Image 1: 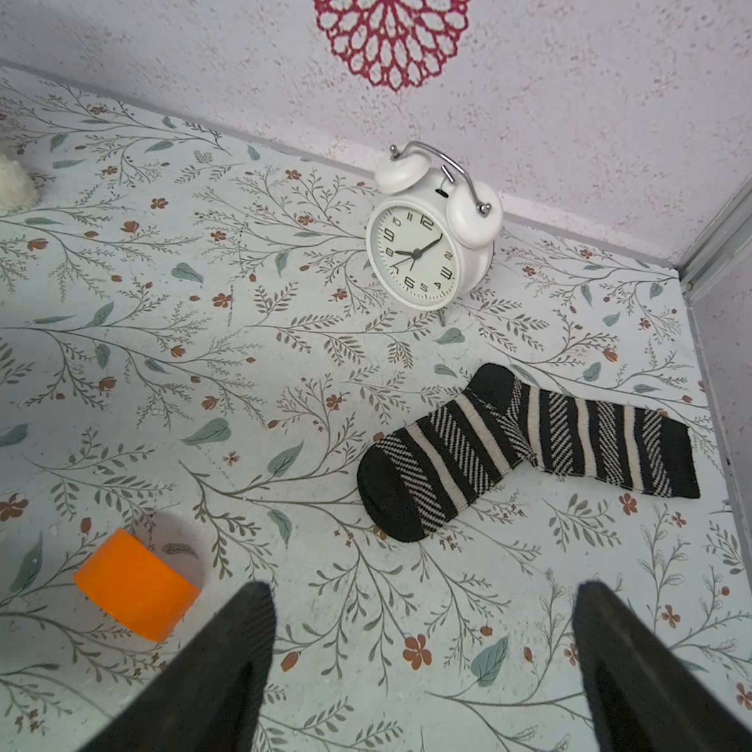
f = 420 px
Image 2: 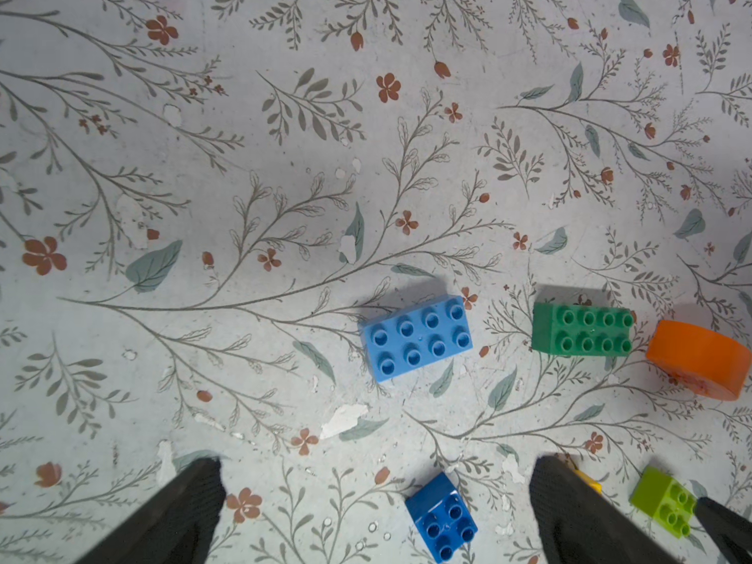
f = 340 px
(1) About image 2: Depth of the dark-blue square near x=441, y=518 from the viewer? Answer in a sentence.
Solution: In camera coordinates, the dark-blue square near x=441, y=518 has a depth of 20.6 centimeters.
